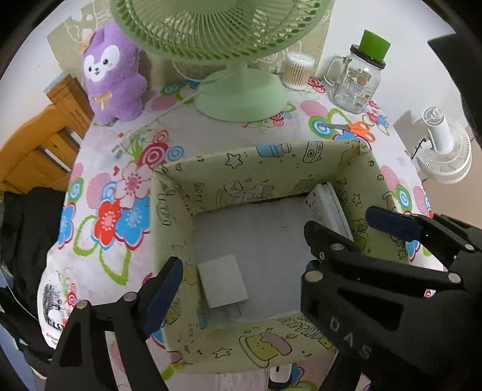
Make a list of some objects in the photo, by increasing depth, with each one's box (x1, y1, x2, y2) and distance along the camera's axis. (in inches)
1. white power adapter: [198, 255, 249, 308]; 6.4 in
2. glass mason jar: [325, 45, 386, 114]; 8.6 in
3. cotton swab container: [282, 52, 315, 90]; 10.2 in
4. orange scissors: [322, 121, 375, 142]; 11.2 in

